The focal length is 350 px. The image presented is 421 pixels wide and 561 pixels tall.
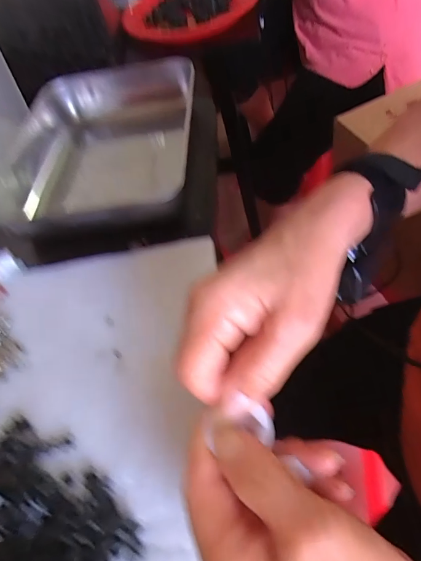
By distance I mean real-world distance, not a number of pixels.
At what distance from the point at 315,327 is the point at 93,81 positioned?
1.522 ft

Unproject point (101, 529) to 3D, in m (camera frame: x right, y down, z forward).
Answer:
(-0.061, 0.146, 0.211)

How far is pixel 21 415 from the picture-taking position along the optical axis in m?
0.27

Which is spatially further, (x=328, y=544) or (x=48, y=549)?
(x=48, y=549)

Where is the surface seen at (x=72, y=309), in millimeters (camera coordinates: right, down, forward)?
(-110, 26, 312)

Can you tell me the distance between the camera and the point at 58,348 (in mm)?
298

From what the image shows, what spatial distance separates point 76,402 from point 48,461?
0.04 metres

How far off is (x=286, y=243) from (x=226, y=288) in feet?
0.14

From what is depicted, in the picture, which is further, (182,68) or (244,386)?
(182,68)

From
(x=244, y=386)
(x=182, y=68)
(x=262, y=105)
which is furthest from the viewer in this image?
(x=262, y=105)

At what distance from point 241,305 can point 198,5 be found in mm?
729

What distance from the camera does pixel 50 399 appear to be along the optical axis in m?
0.27

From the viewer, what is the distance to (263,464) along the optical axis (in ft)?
0.49

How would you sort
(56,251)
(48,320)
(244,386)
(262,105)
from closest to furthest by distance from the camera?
(244,386), (48,320), (56,251), (262,105)

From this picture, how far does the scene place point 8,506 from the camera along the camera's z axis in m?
0.23

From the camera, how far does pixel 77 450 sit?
246 millimetres

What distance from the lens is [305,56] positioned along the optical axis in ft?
2.76

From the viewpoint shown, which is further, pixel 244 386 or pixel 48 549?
pixel 48 549

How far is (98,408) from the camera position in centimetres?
25.9

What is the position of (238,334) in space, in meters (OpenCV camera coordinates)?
(0.015, 0.027, 0.170)

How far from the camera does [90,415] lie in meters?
0.26

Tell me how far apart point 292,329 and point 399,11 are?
36.21 inches

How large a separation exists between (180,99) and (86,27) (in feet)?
0.74
